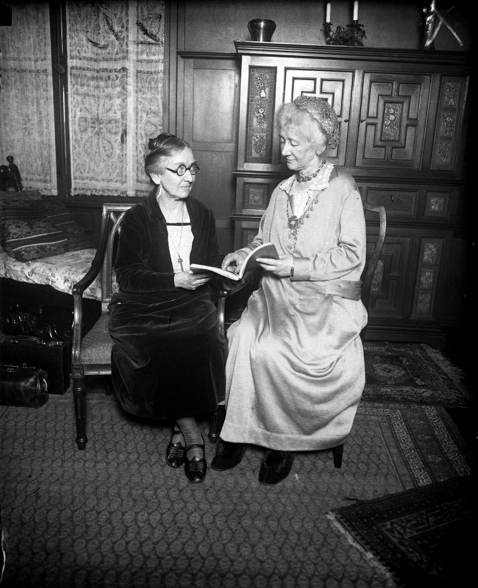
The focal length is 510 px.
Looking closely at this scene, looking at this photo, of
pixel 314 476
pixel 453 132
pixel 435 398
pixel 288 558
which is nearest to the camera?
pixel 288 558

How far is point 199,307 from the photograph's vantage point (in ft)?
8.71

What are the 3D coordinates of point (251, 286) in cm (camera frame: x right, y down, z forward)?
(8, -5, 326)

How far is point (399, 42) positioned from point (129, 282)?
3319 mm

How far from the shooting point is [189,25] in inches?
172

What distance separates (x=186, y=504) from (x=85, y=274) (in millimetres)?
1519

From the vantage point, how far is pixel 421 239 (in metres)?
4.25

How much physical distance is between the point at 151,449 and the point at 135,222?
1204mm

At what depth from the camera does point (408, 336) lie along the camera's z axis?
440cm

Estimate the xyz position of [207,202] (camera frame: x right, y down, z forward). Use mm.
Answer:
(-290, -849, 4742)

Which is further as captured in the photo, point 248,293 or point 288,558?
point 248,293

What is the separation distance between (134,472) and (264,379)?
2.61ft

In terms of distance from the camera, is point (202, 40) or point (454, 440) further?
point (202, 40)

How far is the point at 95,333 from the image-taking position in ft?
9.06

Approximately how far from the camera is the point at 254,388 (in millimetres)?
2492

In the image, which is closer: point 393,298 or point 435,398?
point 435,398

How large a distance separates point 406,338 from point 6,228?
3.35 meters

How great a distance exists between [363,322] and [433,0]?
10.2 feet

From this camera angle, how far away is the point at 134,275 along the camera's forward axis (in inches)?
102

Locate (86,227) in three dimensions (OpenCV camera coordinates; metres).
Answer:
(-1.43, -0.62, 4.77)

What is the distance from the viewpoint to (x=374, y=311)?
4.38 metres

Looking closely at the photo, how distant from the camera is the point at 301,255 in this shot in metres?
2.57

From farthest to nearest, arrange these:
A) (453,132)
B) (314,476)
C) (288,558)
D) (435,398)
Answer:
(453,132)
(435,398)
(314,476)
(288,558)
